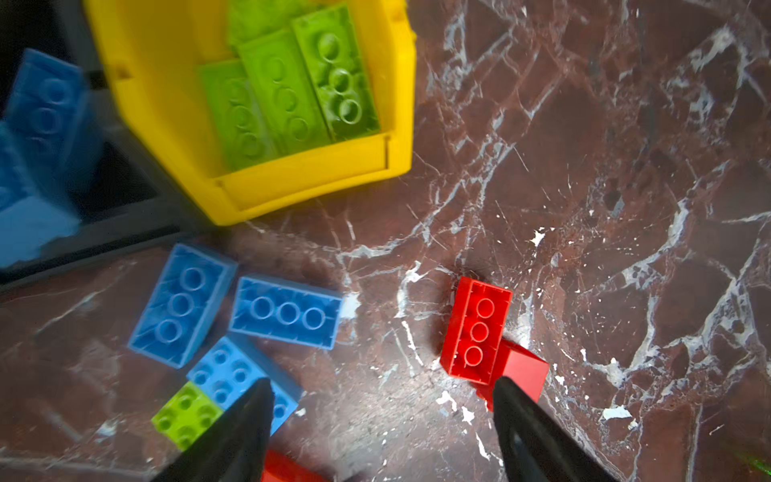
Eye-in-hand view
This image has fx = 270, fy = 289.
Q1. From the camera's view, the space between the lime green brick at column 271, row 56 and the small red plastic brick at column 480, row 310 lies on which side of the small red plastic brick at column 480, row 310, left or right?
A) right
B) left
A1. B) left

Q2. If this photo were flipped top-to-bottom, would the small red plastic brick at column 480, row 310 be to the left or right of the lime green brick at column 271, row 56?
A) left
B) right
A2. B) right

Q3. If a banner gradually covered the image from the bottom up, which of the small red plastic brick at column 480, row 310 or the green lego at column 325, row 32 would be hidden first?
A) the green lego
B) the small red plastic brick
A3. B) the small red plastic brick

